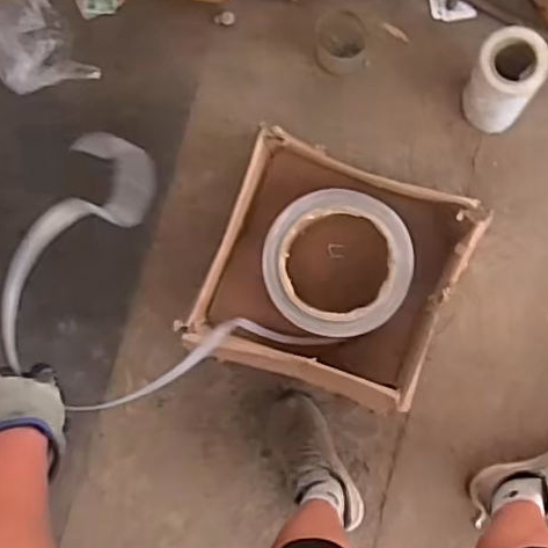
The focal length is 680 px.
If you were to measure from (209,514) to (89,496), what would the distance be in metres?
0.249

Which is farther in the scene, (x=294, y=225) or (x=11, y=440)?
(x=294, y=225)

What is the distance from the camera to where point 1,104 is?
1480mm

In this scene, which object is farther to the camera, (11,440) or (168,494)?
(168,494)

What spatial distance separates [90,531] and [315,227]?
78.7cm

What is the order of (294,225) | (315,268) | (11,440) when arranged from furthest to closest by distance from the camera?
(315,268)
(294,225)
(11,440)

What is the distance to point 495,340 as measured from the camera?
4.590 ft

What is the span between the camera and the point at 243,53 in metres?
1.472

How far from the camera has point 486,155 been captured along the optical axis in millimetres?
1423

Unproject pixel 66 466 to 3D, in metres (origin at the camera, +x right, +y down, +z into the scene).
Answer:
(-0.414, 0.395, 1.439)

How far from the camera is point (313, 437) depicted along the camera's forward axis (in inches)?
53.54

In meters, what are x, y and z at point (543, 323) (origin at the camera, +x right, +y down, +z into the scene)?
(0.583, 0.108, 1.402)

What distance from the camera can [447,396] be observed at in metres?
1.407

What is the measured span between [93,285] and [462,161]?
829 mm

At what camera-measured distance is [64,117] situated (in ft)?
4.871

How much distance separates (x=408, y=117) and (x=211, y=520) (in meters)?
0.963

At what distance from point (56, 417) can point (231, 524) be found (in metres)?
0.905

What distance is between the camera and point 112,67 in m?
1.467

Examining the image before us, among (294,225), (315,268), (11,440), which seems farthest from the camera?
(315,268)

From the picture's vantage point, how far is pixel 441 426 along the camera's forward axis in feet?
4.611

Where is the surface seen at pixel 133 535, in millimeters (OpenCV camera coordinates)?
(-288, 556, 1471)

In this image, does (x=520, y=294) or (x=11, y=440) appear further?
(x=520, y=294)

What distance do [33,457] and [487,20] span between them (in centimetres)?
128.1
